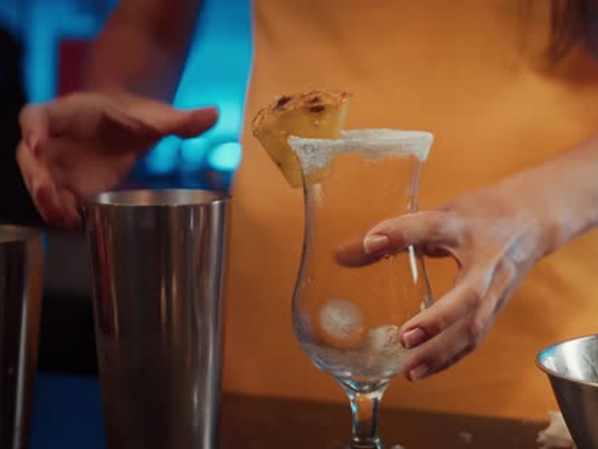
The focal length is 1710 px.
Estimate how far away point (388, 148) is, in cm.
91.4
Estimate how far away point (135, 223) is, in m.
0.930
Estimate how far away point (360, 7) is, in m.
1.251
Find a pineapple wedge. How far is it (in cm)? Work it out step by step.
Location: (299, 124)
Endpoints: (268, 153), (344, 92)
Apparent size = √((344 − 268)² + (153 − 92)²) = 97 px
Physical size ≈ 5.4 cm
Depth = focal length × physical size ÷ apparent size = 1710 × 5.4 ÷ 97 = 95.2 cm
